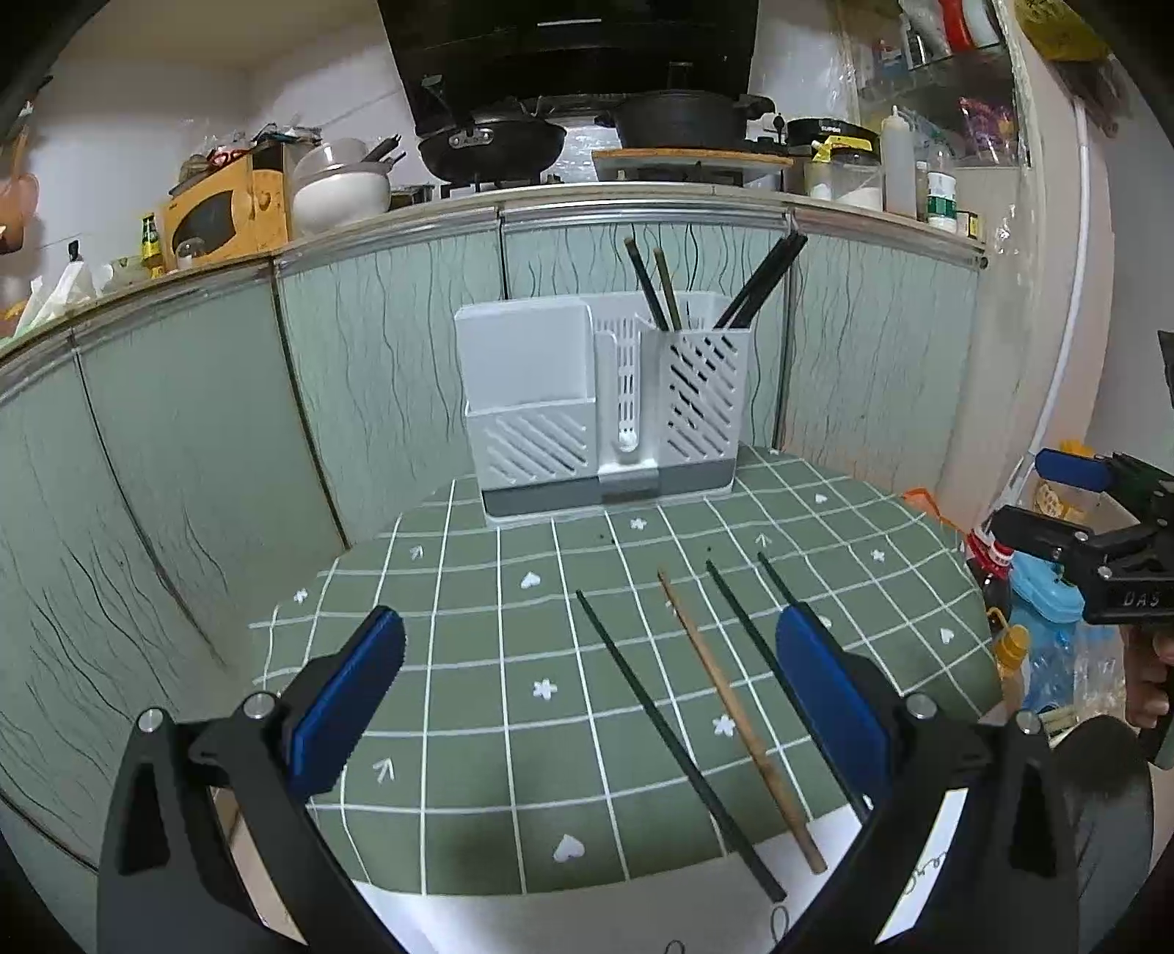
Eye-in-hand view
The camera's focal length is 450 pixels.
Planning a pinch grasp on the white divided utensil organizer: how wide is it?
A: 46.3 centimetres
B: 23.9 centimetres
B
Find the distance between the black chopstick at x=629, y=243 and the camera.
A: 27.2 centimetres
B: 65.1 centimetres
C: 42.1 centimetres
D: 17.6 centimetres
A
Which of these two is further from the camera: the white divided utensil organizer, the black pot at x=666, y=117?
A: the white divided utensil organizer
B: the black pot
B
